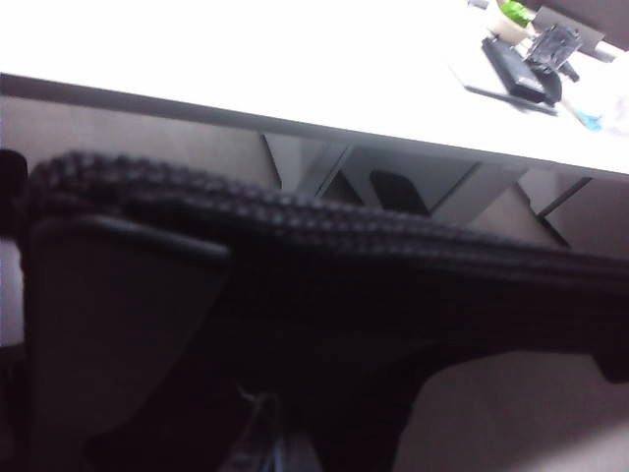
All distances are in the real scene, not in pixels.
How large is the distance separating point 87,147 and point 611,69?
1735mm

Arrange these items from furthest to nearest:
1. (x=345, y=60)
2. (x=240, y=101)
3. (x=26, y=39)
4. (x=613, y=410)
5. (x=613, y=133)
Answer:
(x=613, y=410)
(x=613, y=133)
(x=345, y=60)
(x=240, y=101)
(x=26, y=39)

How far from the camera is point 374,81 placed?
659 millimetres

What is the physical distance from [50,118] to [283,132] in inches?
42.96

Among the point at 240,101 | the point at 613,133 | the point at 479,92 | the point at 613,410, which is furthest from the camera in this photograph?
the point at 613,410

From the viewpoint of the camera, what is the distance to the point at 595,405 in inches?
67.64

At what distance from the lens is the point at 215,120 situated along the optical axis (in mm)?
473

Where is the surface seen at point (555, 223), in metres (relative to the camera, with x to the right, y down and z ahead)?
(1.193, -0.069, 2.299)

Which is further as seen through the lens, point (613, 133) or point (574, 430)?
point (574, 430)

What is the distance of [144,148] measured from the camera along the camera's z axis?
4.569 feet

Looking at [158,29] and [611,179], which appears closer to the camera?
[158,29]

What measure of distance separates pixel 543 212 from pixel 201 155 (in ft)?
5.692

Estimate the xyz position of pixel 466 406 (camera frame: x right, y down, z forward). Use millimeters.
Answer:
(459, 542, 1434)

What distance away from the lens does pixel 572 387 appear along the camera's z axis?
1.724m

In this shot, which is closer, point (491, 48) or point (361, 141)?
point (361, 141)

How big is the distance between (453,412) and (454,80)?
1.029 m

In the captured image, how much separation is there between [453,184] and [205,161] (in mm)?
800

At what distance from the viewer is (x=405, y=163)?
1480 millimetres

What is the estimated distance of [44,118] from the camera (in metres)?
1.280

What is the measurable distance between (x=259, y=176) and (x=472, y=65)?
852mm

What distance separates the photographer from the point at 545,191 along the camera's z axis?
2.275 meters

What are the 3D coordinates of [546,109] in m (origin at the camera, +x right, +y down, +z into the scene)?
(0.473, -0.269, 0.947)

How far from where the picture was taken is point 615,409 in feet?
5.771
